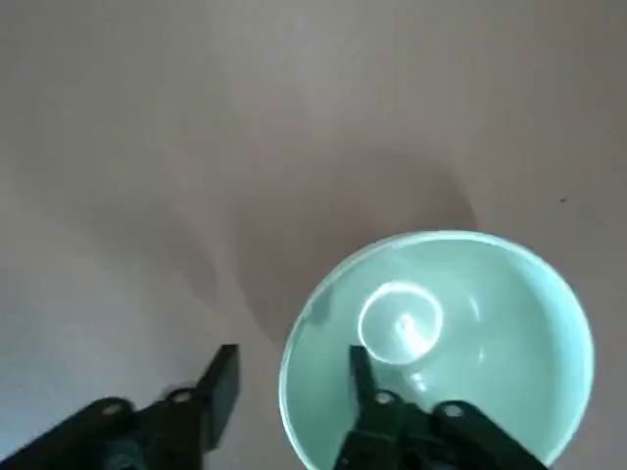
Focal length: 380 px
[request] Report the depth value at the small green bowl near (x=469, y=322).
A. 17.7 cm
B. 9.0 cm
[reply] A
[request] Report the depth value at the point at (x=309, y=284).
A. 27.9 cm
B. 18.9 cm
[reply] B
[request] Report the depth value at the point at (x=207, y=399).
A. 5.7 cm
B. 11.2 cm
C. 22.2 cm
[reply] B
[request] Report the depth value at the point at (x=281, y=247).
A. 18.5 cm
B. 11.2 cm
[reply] A
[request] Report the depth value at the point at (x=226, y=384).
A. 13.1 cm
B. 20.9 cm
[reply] A
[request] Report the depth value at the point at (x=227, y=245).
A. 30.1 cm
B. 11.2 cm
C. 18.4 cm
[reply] C
